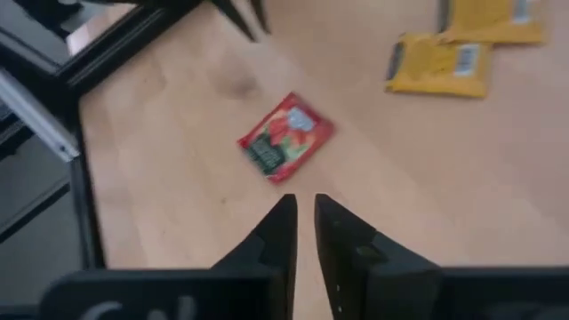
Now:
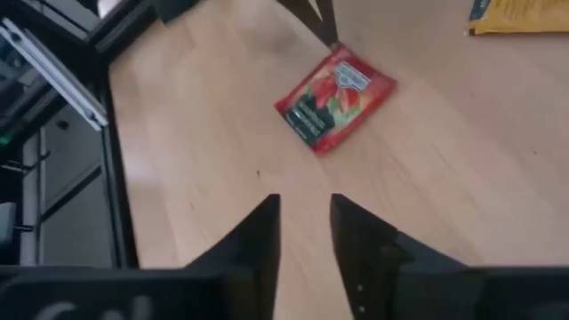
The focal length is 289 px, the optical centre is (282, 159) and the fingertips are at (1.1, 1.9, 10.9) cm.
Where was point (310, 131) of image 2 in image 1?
[267, 164]
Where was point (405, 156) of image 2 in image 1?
[342, 185]
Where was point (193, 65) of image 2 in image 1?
[164, 102]
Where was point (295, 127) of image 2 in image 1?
[254, 161]
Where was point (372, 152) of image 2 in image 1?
[316, 183]
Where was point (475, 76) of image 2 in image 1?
[391, 123]
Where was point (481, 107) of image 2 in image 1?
[396, 147]
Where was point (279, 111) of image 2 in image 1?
[241, 147]
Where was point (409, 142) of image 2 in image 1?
[344, 174]
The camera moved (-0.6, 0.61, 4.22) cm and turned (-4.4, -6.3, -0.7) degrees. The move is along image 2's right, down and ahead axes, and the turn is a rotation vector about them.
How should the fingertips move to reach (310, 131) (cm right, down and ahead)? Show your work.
Match in image 1: (267, 164)
Lens distortion: small
With the camera's turn undone = (267, 164) rotated by (4.4, 6.3, 0.7) degrees = (299, 142)
Disparity in x = 299 - 310 = -11 px
Pixels from centre = 299 - 282 = 17 px
Depth = (focal length × move right - pixels from centre × move ahead) / disparity = (289 × (-0.6) - 17 × 4.22) / (-11) = (-173.4 - 71.74) / (-11) = -245.14 / (-11) = 22.3 cm
Right of the camera = (x - centre x) × depth / focal length = (310 - 282) × 22.3 / 289 = 2.2 cm
Down from the camera = (y - centre y) × depth / focal length = (131 - 159) × 22.3 / 289 = -2.2 cm
From the fingertips = (right, down, depth) - fingertips = (2.2, -2.2, 22.3) - (1.1, 1.9, 10.9) = (1.1, -4.1, 11.4) cm
Would the fingertips close on that exact spot? no
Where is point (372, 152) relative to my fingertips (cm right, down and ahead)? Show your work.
Match in image 1: (316, 183)
Lens distortion: small
With the camera's turn undone = (316, 183) rotated by (4.4, 6.3, 0.7) degrees = (348, 162)
Disparity in x = 348 - 372 = -24 px
Pixels from centre = 348 - 282 = 66 px
Depth = (focal length × move right - pixels from centre × move ahead) / disparity = (289 × (-0.6) - 66 × 4.22) / (-24) = (-173.4 - 278.52) / (-24) = -451.92 / (-24) = 18.8 cm
Right of the camera = (x - centre x) × depth / focal length = (372 - 282) × 18.8 / 289 = 5.9 cm
Down from the camera = (y - centre y) × depth / focal length = (152 - 159) × 18.8 / 289 = -0.5 cm
From the fingertips = (right, down, depth) - fingertips = (5.9, -0.5, 18.8) - (1.1, 1.9, 10.9) = (4.8, -2.4, 7.9) cm
Would the fingertips close on that exact spot? no
